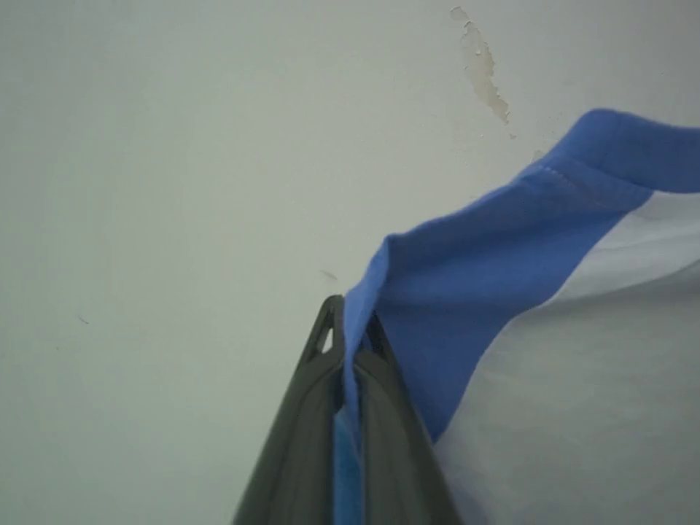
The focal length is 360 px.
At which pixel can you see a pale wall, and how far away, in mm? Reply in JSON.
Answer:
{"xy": [113, 182], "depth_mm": 296}

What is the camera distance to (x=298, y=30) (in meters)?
0.288

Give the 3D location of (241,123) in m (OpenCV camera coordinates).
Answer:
(-0.088, -0.113, 0.290)

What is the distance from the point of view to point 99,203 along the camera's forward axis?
29.7 centimetres

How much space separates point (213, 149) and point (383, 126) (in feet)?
0.452

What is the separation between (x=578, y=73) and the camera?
273mm

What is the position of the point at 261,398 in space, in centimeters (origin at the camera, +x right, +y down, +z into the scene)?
(-7.3, 11.2, 29.9)

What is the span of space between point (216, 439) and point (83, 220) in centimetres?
21.5

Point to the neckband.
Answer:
[697, 150]

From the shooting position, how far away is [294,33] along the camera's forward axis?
288 mm

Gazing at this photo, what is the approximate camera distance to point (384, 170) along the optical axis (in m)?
0.282

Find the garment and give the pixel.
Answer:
[623, 351]

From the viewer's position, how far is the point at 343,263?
0.933 ft

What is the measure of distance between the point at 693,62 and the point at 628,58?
0.054m

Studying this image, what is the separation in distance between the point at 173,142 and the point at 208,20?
105mm

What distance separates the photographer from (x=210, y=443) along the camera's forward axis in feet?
1.007

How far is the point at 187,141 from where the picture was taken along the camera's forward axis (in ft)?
0.968
